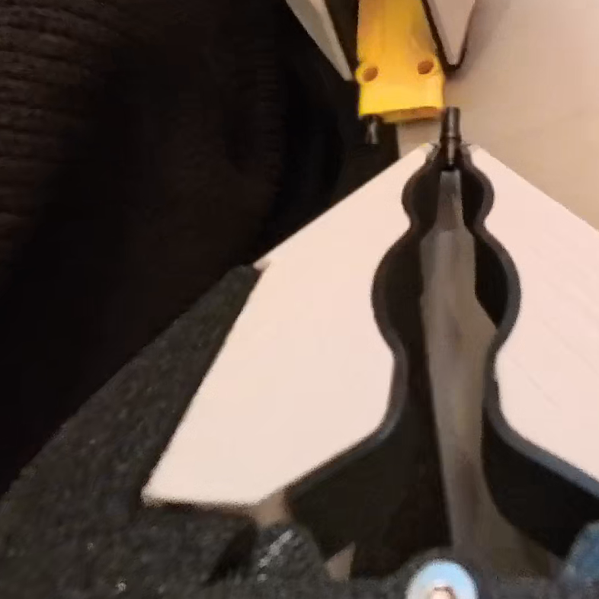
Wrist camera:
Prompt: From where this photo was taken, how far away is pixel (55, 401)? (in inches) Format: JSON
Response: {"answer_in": 8.2}

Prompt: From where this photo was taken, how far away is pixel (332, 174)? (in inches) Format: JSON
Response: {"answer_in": 9.5}

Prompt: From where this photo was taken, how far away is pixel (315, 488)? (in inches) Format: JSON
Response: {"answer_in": 2.8}

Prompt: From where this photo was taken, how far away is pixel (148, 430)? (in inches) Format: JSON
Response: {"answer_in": 3.2}

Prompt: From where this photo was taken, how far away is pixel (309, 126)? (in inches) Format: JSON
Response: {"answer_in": 9.4}

